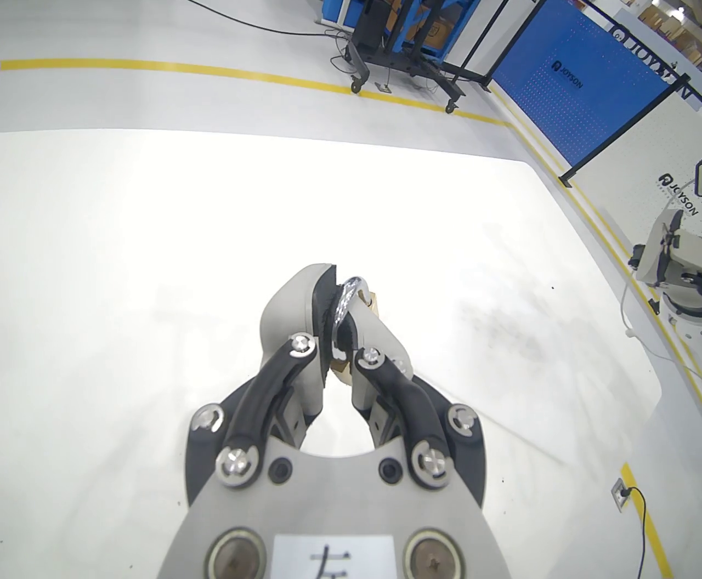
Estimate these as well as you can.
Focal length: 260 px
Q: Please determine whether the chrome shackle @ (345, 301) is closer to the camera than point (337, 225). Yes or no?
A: yes
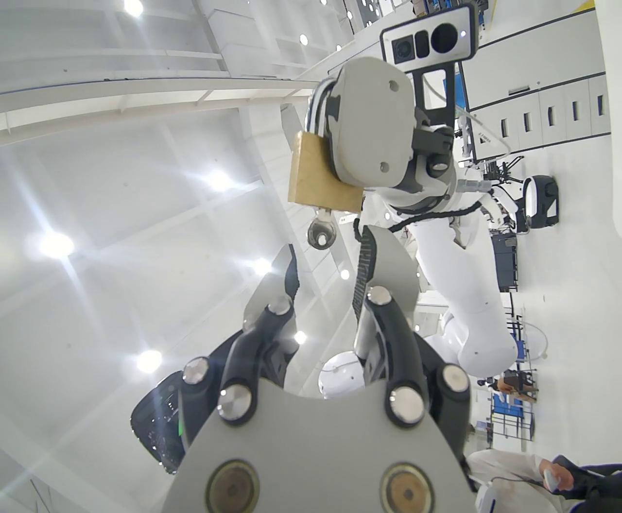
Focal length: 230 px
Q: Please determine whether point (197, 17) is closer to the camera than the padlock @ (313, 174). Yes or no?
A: no
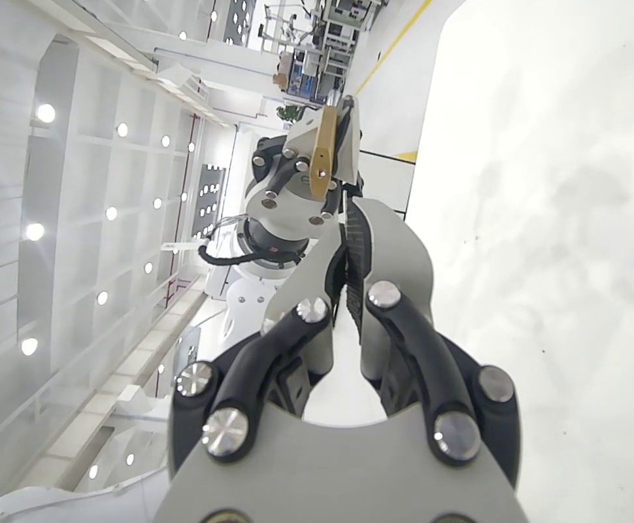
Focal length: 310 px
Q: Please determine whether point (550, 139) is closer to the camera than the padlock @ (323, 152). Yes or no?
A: no
